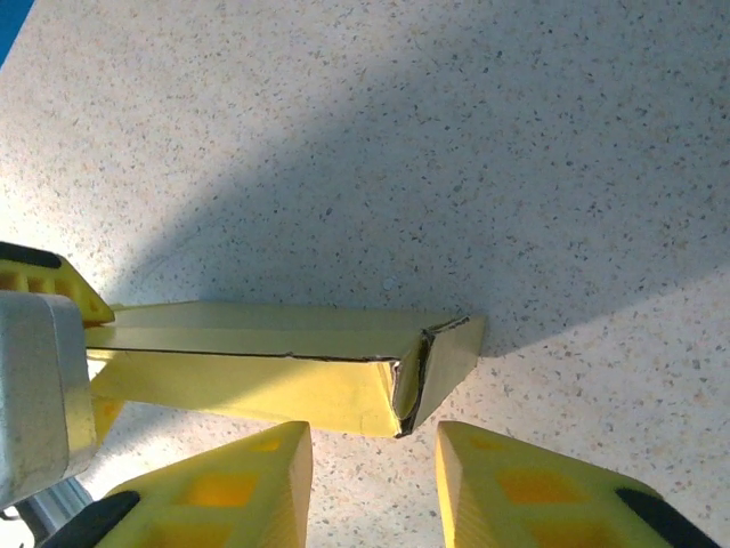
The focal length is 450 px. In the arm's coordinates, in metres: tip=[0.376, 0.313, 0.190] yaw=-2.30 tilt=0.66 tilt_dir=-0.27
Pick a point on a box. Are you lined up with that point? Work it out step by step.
Box: pixel (358, 371)
Going straight down, the gripper lands at: (419, 411)
Offset right in the picture ≈ -0.016 m
Offset up in the picture ≈ 0.013 m
Picture right, in the arm's axes = (cos(yaw), sin(yaw)) = (cos(-2.30), sin(-2.30)) = (-0.666, -0.746)
Picture up, in the arm's axes = (-sin(yaw), cos(yaw)) = (0.746, -0.666)
Move = offset right * picture right + offset up * picture up = -0.016 * (-0.666, -0.746) + 0.013 * (0.746, -0.666) = (0.020, 0.003) m
New position = tip + move = (0.376, 0.313) + (0.020, 0.003) = (0.396, 0.316) m
Distance to move = sqrt(0.020^2 + 0.003^2) = 0.02022 m
Lined up (within 0.02 m)? 0.02022 >= 0.02, so no
